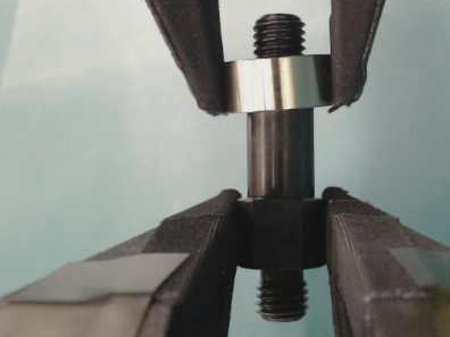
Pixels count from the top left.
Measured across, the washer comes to 1 cm.
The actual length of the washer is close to 2 cm.
